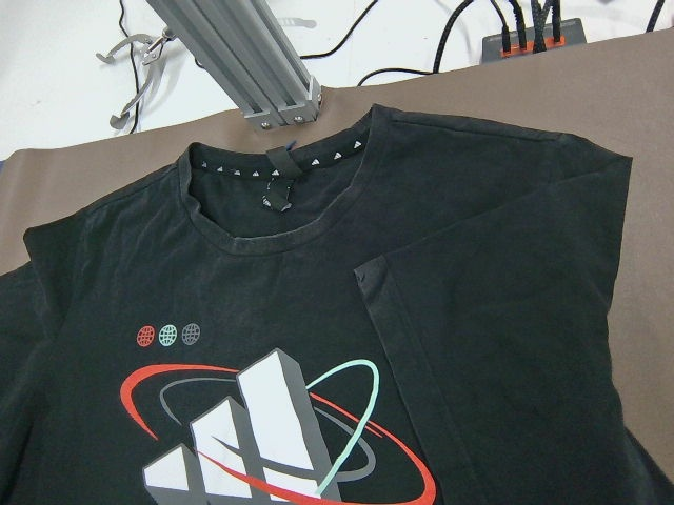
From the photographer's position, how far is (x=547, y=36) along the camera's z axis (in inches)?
18.26

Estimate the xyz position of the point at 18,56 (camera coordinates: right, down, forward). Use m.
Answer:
(-0.590, -0.360, 0.894)

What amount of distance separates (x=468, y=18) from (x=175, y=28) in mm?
351

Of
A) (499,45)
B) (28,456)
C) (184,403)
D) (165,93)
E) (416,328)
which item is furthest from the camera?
(165,93)

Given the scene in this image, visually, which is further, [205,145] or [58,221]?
[58,221]

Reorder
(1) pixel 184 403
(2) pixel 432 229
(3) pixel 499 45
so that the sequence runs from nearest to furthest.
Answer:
(2) pixel 432 229
(1) pixel 184 403
(3) pixel 499 45

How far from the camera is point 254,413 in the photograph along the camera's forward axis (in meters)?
0.352

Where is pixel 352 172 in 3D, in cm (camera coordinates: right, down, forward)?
(1.1, -6.5, 39.9)

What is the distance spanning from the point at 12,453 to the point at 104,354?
110mm

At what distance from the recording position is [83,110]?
2.476 feet

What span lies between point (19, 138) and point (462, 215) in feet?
2.533

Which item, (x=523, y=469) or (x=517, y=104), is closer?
(x=523, y=469)

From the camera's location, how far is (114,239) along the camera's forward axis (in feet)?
1.529

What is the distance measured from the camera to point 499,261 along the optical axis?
1.061 ft

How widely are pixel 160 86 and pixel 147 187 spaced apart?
302 mm

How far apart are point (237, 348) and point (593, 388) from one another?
0.244m

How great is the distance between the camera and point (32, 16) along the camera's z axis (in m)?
0.933

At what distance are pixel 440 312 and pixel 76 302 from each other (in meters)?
0.336

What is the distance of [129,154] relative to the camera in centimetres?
51.0

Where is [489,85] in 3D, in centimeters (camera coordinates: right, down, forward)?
(11.9, -13.0, 38.3)

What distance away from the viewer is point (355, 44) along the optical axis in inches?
23.61

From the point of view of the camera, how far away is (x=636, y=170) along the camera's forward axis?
31.8 cm

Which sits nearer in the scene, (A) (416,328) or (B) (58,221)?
(A) (416,328)
